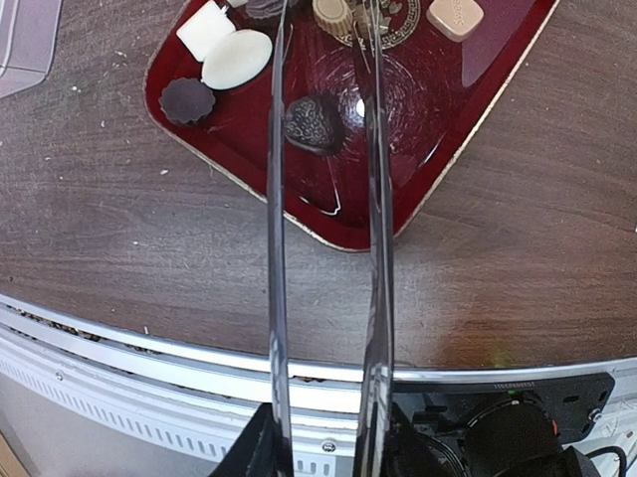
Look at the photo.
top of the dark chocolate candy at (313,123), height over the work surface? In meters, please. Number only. 0.021
